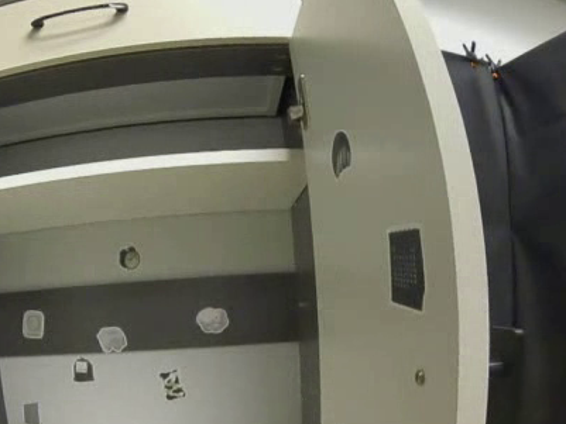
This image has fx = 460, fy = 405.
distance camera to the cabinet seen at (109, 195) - 50.9 centimetres
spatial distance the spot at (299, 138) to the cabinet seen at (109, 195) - 23.1 centimetres
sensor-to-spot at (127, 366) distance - 63.2 centimetres
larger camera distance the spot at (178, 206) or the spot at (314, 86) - The spot at (178, 206)
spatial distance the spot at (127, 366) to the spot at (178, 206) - 29.9 centimetres
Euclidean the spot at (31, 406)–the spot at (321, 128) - 64.1 centimetres
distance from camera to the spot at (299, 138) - 50.7 centimetres
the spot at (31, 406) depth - 58.4 centimetres
